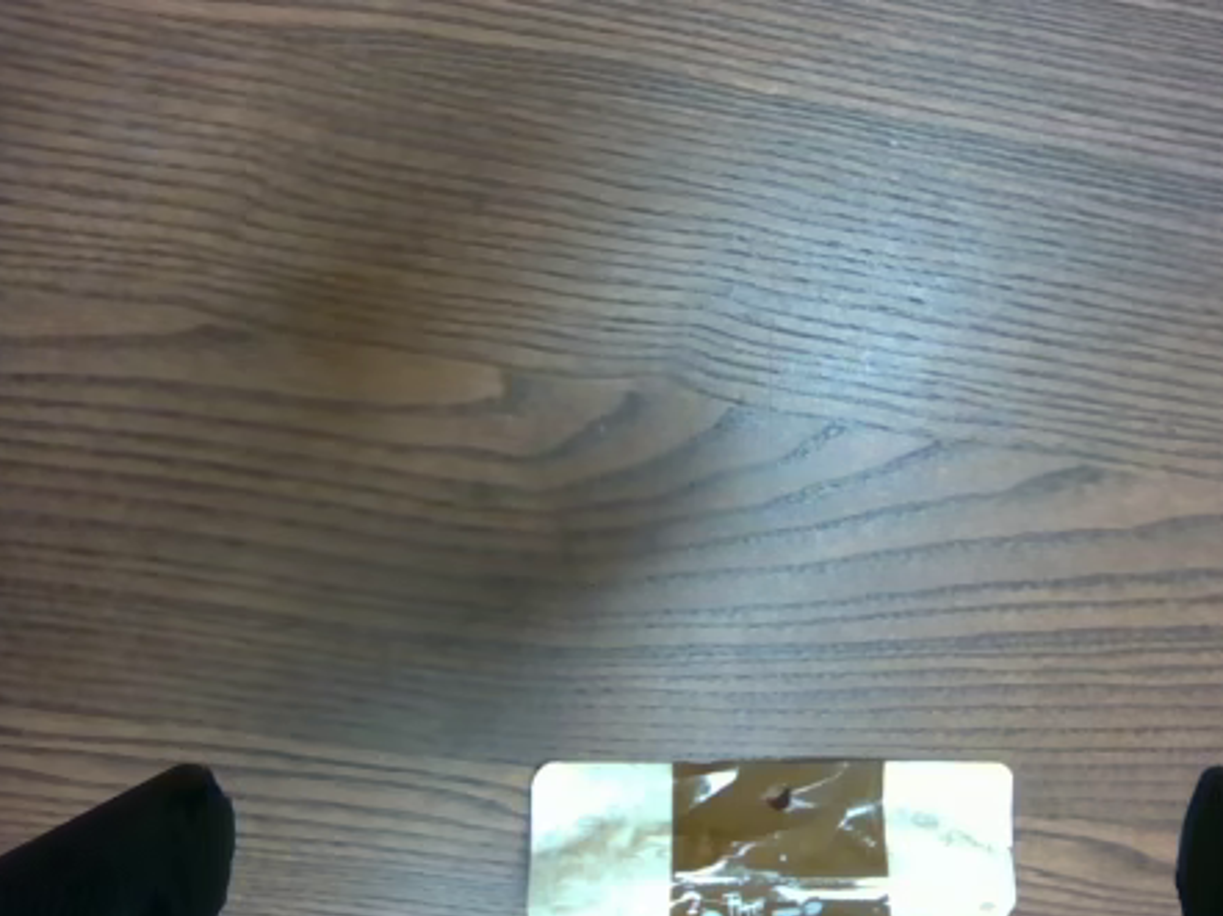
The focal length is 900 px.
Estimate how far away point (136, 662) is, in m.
0.268
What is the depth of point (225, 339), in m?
0.254
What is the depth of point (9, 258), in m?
0.246
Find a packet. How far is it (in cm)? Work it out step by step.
Position in the image: (734, 875)
Endpoints: (529, 878), (1011, 878)
Span in pixels = 1011 - 529 = 482 px
Actual span ≈ 15.8 cm
Distance from the camera = focal length × actual span / span in pixels = 900 × 15.8 / 482 = 29.5 cm
